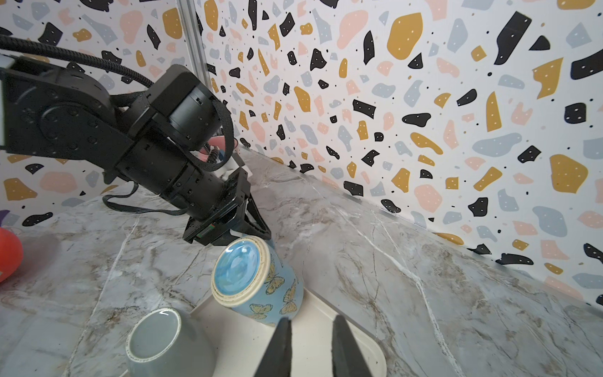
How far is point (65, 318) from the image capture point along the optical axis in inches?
14.95

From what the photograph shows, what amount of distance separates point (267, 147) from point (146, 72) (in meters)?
0.36

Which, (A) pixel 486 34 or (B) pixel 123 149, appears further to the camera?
(A) pixel 486 34

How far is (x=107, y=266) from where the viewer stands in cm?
45.0

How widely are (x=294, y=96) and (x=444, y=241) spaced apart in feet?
1.51

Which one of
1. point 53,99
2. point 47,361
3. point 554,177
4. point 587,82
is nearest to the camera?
point 53,99

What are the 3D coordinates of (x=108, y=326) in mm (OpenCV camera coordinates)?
(-286, 193, 368)

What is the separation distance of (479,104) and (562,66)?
0.10 m

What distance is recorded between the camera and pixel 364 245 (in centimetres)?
47.9

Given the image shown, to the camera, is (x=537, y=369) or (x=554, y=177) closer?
(x=537, y=369)

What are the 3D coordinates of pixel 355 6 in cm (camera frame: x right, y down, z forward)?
(9.8, -30.4, 43.1)

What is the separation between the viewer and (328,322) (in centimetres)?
36.2

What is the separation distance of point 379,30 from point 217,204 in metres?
0.39

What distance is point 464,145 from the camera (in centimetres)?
42.0

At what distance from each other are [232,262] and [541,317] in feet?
1.60

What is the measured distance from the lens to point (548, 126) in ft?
1.12

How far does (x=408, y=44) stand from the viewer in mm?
407

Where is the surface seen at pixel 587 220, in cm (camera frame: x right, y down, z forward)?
(45.3, 4.8, 35.7)

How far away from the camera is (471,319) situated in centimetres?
36.5

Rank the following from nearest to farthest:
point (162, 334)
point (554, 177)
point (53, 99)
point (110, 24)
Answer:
point (53, 99) → point (162, 334) → point (554, 177) → point (110, 24)

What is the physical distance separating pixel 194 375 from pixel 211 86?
72.2cm

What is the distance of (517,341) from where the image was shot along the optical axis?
339 millimetres

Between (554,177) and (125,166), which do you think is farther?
(554,177)
